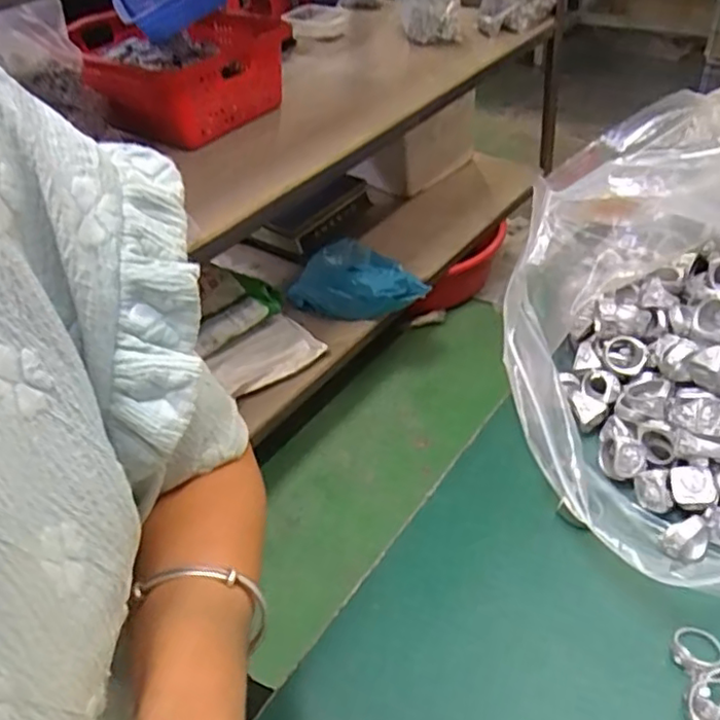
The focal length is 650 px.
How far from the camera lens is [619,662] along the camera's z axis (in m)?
0.324

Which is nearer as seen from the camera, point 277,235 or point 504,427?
point 504,427

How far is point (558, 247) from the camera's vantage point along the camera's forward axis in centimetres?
42.9

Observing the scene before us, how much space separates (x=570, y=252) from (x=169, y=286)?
0.933 ft

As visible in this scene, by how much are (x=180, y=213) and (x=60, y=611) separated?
14.7cm

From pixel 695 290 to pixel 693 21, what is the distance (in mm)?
2369

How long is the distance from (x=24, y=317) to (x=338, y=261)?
117.4 centimetres

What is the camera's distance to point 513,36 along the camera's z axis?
1399 millimetres

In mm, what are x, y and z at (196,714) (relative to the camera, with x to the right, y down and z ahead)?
(-53, 114, 209)

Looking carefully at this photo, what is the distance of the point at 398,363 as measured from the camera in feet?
5.068

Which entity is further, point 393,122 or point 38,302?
point 393,122

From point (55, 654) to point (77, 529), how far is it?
1.52 inches

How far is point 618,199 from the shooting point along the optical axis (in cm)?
41.0

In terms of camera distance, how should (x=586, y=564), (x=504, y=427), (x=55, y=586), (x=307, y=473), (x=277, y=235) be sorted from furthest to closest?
(x=277, y=235)
(x=307, y=473)
(x=504, y=427)
(x=586, y=564)
(x=55, y=586)

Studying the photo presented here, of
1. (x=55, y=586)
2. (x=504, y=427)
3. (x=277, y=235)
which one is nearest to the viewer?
(x=55, y=586)

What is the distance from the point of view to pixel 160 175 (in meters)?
0.255

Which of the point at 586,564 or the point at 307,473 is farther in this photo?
the point at 307,473

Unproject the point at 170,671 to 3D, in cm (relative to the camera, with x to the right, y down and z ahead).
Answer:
(-6.6, 10.8, 22.5)

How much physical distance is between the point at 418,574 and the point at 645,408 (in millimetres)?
173

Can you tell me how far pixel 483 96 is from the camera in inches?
101.32

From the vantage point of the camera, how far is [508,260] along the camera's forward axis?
1.800 metres

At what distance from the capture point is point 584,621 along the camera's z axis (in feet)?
1.121

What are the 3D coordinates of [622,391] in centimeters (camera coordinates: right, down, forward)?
(17.1, 2.0, 42.1)
